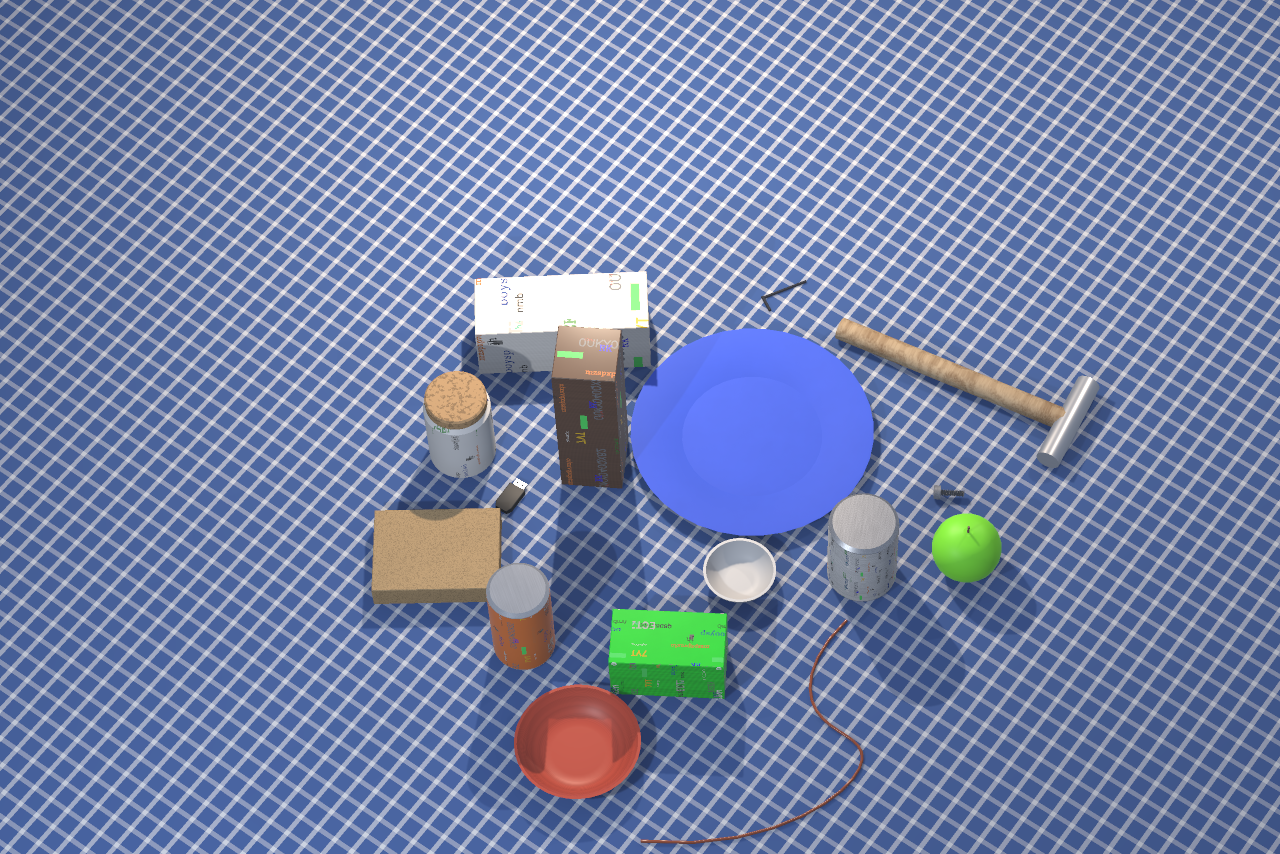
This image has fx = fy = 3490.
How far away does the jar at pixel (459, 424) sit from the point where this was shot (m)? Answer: 3.73 metres
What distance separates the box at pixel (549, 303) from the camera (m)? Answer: 3.84 metres
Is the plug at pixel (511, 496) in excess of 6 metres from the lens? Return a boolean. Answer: False
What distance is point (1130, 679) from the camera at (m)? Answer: 3.67 metres
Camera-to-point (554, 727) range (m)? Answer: 3.65 metres
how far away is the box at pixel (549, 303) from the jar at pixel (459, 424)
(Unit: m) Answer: 0.20 metres
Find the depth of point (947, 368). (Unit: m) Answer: 3.85 metres
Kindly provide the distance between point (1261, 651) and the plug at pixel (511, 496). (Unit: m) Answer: 0.82 metres
